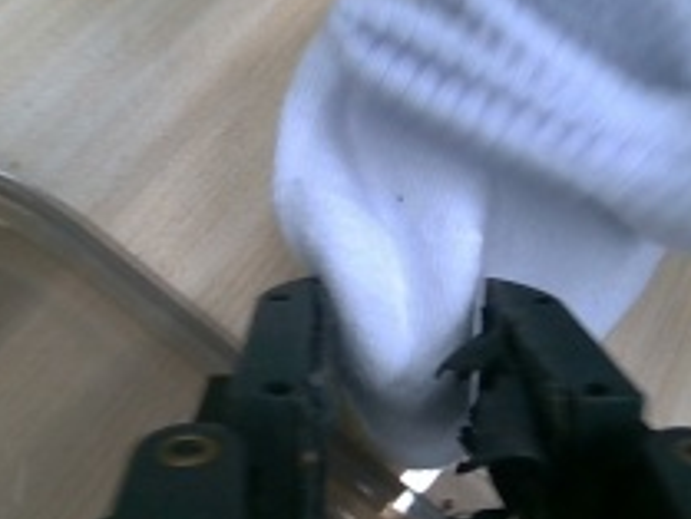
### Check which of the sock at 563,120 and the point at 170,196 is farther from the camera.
point at 170,196

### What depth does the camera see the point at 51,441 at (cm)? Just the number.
10.9

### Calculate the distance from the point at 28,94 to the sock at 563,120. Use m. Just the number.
0.092

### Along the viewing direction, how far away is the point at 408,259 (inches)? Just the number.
3.5

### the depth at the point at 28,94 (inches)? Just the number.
5.0

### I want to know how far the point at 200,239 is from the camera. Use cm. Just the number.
12.6

